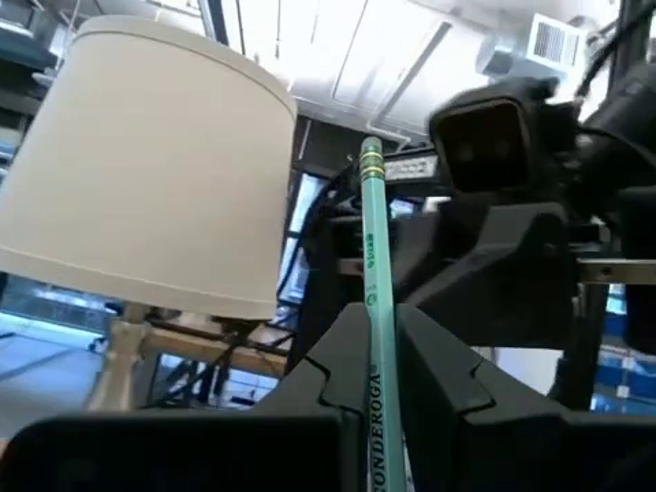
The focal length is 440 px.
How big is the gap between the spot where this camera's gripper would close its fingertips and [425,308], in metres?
0.04

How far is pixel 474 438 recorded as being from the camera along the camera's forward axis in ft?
0.20

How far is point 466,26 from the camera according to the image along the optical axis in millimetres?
2856

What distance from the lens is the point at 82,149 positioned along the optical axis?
1.015ft

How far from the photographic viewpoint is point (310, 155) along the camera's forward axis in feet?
15.29

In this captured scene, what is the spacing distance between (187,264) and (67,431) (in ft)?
0.95

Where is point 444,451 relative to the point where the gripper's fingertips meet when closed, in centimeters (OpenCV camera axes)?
(0.4, 1.2, -4.1)

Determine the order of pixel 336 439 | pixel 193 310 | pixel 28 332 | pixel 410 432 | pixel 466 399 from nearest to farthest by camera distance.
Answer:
pixel 336 439 < pixel 466 399 < pixel 410 432 < pixel 193 310 < pixel 28 332

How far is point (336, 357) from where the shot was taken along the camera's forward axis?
7.5cm

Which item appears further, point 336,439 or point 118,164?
point 118,164

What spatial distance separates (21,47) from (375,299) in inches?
201.94

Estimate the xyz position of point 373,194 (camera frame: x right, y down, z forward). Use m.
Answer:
(0.012, -0.014, 0.118)

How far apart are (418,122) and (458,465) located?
445.8 cm

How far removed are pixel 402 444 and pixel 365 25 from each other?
133.83 inches

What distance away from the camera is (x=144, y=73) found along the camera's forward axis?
0.32 meters

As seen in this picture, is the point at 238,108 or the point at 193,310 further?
the point at 238,108

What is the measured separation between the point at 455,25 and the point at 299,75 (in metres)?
1.55

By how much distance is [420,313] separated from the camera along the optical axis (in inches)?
3.87

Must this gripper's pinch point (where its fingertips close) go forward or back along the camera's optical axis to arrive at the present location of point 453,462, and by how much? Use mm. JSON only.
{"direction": "back", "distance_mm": 43}

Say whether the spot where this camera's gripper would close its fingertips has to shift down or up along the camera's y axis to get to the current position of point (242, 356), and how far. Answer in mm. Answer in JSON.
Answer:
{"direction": "down", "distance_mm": 391}

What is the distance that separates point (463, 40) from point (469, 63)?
10.22 inches

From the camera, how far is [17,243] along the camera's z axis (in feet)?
0.94

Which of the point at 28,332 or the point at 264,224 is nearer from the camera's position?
the point at 264,224

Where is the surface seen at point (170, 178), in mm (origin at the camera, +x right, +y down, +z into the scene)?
(-112, -48, 319)

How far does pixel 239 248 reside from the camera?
0.34 metres

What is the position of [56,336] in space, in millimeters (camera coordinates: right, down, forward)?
(-2470, 830, 4093)

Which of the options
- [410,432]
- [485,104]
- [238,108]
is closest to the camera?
[410,432]
